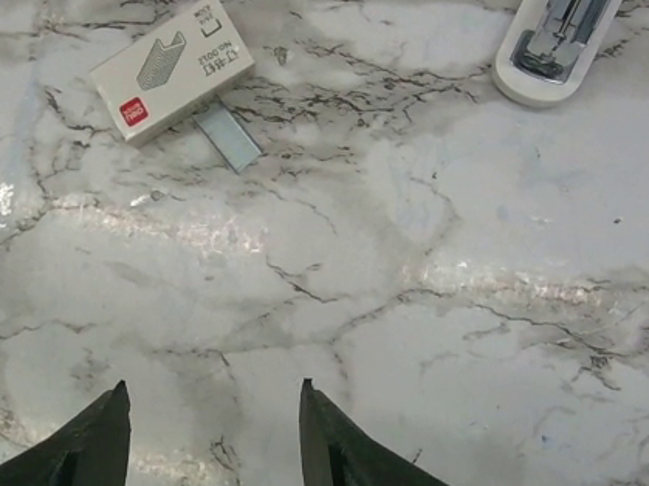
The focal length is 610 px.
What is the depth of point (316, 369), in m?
0.225
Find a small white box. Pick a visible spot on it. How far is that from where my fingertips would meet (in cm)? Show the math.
Where the fingertips would meet: pixel (213, 407), depth ~ 14.9 cm
Small white box: pixel (194, 56), depth ~ 21.6 cm
Ahead = object depth - fingertip depth = 21.6 - 14.9 = 6.7 cm
Right of the fingertips ~ -1.0 cm
Down from the fingertips ~ -11.6 cm
Straight-line distance = sqrt(ahead**2 + right**2 + down**2) = sqrt(6.7**2 + (-1.0)**2 + (-11.6)**2) = 13.4 cm
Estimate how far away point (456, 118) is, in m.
0.218
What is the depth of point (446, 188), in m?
0.218
